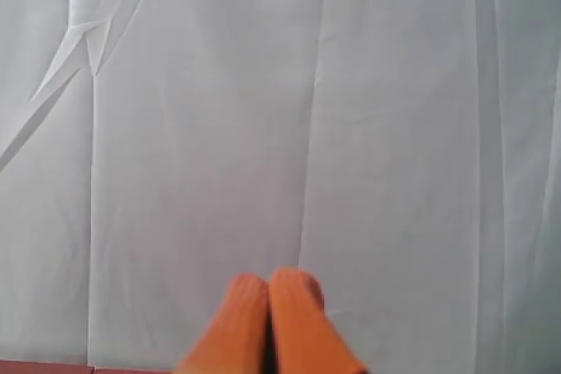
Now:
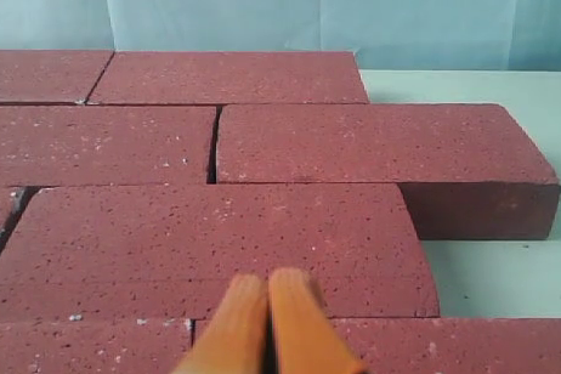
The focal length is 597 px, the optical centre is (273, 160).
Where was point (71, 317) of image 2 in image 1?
out of view
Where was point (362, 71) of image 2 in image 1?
out of view
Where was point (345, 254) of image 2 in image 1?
out of view
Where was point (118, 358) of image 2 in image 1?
out of view
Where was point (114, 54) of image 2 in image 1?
[93, 371]
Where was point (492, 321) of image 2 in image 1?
out of view
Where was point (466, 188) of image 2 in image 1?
out of view
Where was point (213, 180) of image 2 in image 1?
out of view
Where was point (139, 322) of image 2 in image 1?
out of view
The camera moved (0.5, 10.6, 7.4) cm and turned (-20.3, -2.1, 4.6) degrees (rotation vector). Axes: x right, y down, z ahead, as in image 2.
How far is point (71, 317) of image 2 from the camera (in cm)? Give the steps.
Same point in image 1: out of view, so can't triangulate
Depth by eye ≈ 29.9 cm
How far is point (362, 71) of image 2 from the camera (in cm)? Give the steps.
Same point in image 1: out of view, so can't triangulate
Depth by eye ≈ 68.5 cm
